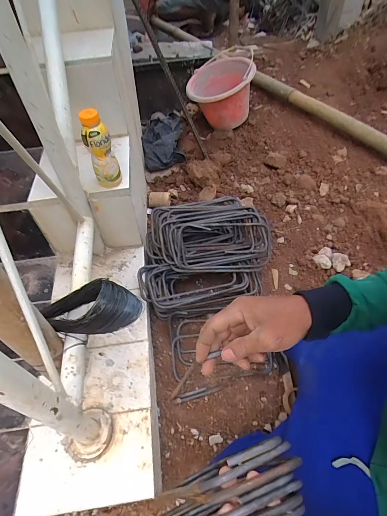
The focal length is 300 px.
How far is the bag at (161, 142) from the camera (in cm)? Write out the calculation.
Edges: (158, 112), (158, 172)
Actual size ≈ 26.1 cm
Apparent size = 172 - 112 = 60 px
Distance from the camera = focal length · actual size / apparent size = 300 · 26.1 / 60 = 130.5 cm
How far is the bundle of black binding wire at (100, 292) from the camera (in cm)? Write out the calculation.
Edges: (57, 332), (130, 292)
Actual size ≈ 15.3 cm
Apparent size = √((130 - 57)² + (332 - 292)²) = 83 px
Distance from the camera = focal length · actual size / apparent size = 300 · 15.3 / 83 = 55.3 cm
